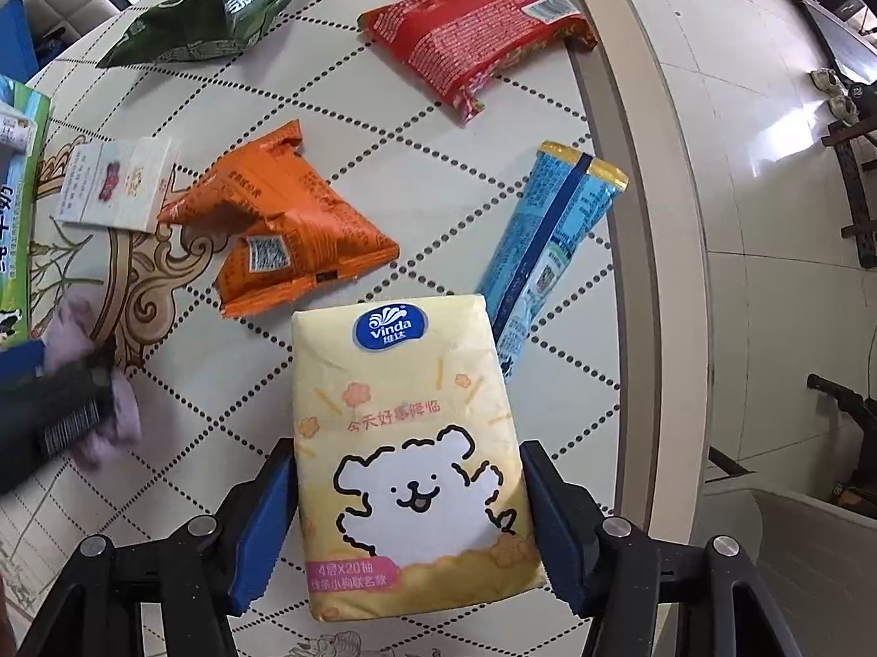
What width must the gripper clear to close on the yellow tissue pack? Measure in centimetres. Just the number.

5.7

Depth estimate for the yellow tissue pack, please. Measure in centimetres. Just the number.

9.6

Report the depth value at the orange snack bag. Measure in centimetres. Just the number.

13.5

